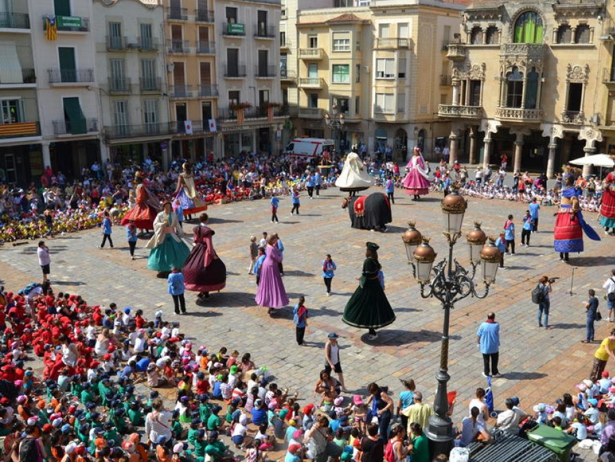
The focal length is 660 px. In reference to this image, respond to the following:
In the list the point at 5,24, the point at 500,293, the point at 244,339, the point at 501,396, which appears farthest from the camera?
the point at 5,24

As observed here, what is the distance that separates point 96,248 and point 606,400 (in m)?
19.9

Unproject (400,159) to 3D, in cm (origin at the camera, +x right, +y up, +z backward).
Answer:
(738, 572, -5226)

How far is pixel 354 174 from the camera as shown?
99.9ft

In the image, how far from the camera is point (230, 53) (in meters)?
46.7

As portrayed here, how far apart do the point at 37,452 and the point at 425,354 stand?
9010 mm

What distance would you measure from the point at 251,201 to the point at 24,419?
926 inches

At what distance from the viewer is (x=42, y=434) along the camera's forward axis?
444 inches

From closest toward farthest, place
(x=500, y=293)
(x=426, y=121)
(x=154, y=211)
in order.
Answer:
(x=500, y=293), (x=154, y=211), (x=426, y=121)

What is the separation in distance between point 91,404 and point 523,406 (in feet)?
28.7

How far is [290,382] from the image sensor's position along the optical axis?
584 inches

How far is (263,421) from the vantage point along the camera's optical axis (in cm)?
1278

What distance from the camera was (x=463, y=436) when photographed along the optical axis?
1132cm

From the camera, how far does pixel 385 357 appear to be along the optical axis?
1594 cm

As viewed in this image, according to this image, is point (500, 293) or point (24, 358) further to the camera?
point (500, 293)

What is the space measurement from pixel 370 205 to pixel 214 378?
50.1 ft

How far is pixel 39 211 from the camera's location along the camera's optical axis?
31.8 meters

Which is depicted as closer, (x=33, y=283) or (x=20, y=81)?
(x=33, y=283)

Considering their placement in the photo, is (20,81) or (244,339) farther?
(20,81)

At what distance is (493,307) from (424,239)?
8847 millimetres

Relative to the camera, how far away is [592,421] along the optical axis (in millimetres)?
12190

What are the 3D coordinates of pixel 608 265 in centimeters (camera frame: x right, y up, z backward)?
(1072, -124, -2302)

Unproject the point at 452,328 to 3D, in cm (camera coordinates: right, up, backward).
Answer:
(391, -263, -1769)
